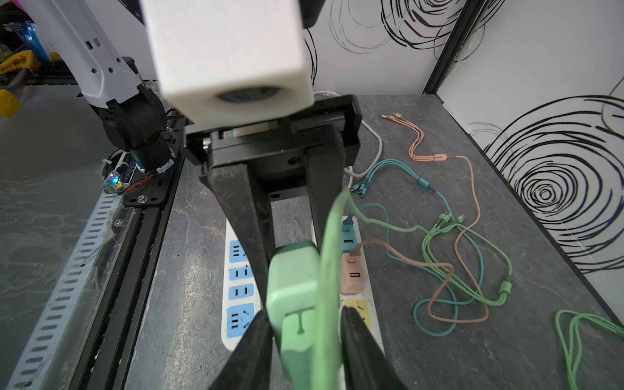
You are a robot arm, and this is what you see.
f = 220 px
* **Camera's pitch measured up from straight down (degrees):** 37
